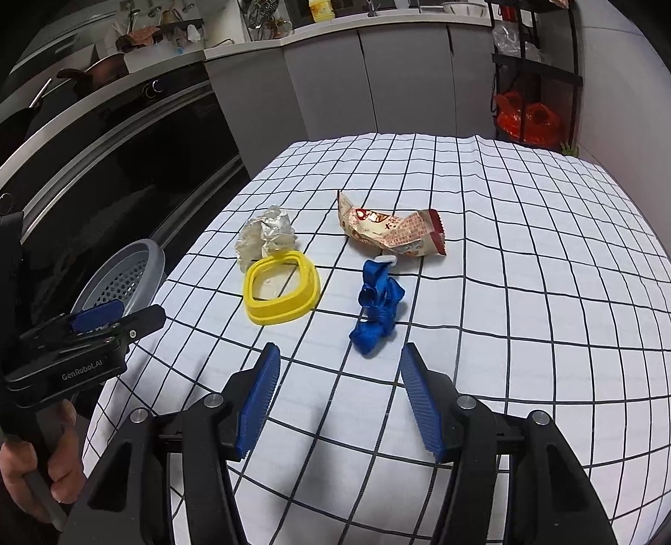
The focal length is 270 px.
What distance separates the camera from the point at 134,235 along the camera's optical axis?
0.492 m

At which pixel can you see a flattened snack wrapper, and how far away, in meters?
(390, 230), 0.221 meters

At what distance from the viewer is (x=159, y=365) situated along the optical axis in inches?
8.13

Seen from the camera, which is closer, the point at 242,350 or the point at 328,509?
the point at 328,509

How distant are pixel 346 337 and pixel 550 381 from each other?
15.6cm

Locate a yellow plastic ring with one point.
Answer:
(270, 316)

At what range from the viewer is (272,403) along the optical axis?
16.4 centimetres

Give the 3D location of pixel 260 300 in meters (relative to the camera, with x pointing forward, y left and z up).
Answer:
(0.235, 0.068, -0.025)

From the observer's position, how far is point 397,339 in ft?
0.585

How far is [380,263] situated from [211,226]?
0.924ft

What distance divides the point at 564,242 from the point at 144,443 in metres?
0.341

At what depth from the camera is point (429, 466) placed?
0.114m

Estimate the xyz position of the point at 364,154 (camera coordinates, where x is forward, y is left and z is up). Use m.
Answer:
(0.412, -0.048, 0.199)

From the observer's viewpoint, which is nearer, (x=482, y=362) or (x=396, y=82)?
(x=482, y=362)

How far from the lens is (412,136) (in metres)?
0.436

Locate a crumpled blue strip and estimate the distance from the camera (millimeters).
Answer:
(377,310), 178 millimeters

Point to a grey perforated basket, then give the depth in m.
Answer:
[124, 271], 0.393 m

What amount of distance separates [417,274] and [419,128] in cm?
104.3

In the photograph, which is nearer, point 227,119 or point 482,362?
point 482,362

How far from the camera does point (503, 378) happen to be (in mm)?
138

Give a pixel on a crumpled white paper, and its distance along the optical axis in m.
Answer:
(266,237), 0.241 m

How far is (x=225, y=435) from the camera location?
61 millimetres
